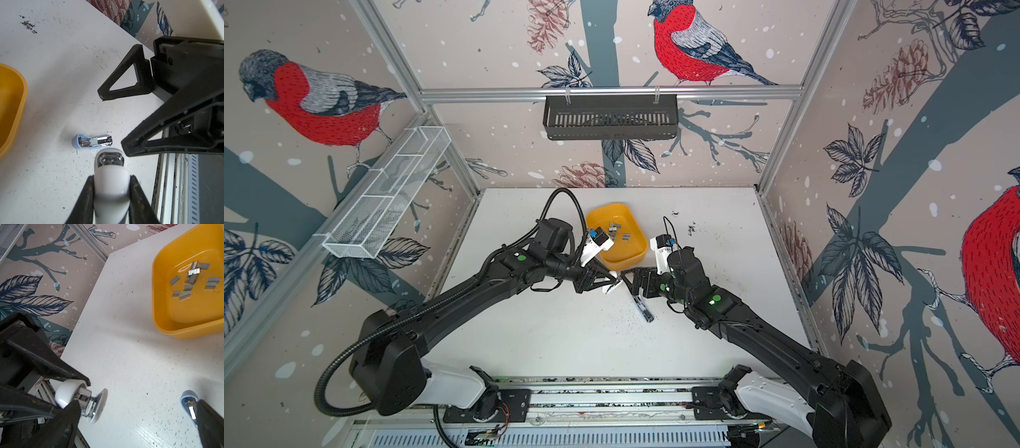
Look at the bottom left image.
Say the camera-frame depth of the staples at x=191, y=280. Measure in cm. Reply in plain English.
The distance between the lens and the staples at x=191, y=280 is 27.6 centimetres.

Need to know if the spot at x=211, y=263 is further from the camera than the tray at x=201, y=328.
Yes

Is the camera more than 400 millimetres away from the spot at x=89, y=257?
Yes

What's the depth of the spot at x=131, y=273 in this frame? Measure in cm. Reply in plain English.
The camera is separated from the spot at x=131, y=273 by 50.2 centimetres.

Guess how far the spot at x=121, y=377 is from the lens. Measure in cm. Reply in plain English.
From the lens, the spot at x=121, y=377 is about 34.9 centimetres away.

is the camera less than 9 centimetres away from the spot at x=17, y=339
No

